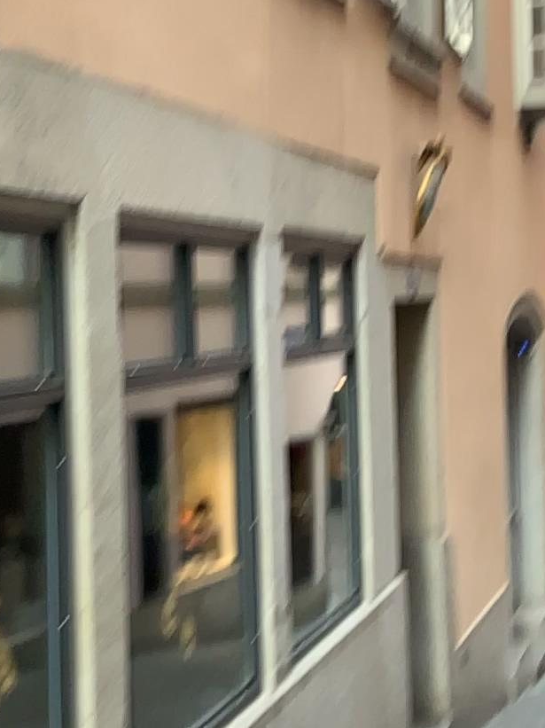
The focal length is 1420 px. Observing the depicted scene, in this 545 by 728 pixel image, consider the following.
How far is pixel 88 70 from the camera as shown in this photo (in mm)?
3765

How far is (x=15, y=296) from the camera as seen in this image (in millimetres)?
3647

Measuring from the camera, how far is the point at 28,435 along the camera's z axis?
3620 millimetres

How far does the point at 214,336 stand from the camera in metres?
4.68

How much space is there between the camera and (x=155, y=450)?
4384mm

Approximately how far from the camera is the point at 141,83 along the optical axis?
13.3ft

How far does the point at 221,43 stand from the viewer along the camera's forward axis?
15.2ft
